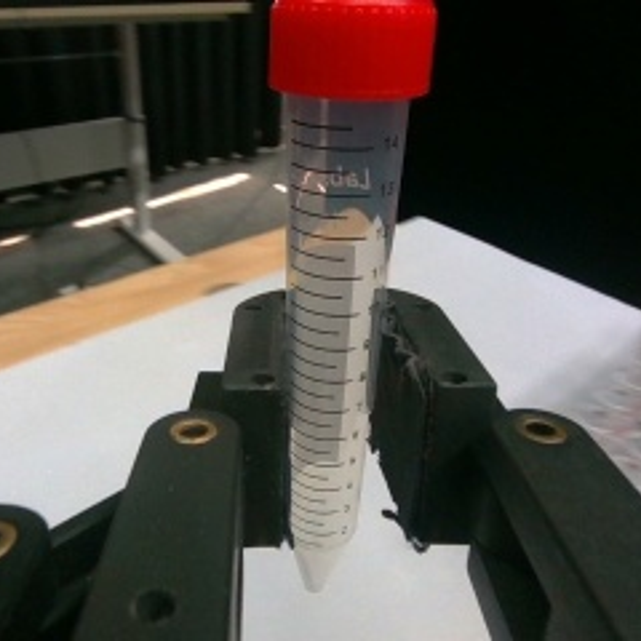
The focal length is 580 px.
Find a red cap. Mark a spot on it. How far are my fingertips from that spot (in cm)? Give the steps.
Where the fingertips would meet: pixel (327, 360), depth ~ 11.4 cm
Red cap: pixel (351, 46), depth ~ 6.0 cm
Forward = object depth - fingertip depth = 6.0 - 11.4 = -5.4 cm
Right of the fingertips ~ -0.2 cm
Down from the fingertips ~ -3.6 cm
Distance = sqrt(forward**2 + right**2 + down**2) = sqrt((-5.4)**2 + (-0.2)**2 + (-3.6)**2) = 6.5 cm
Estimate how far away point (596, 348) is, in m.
0.441
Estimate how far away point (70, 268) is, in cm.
173.1
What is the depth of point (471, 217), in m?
1.203
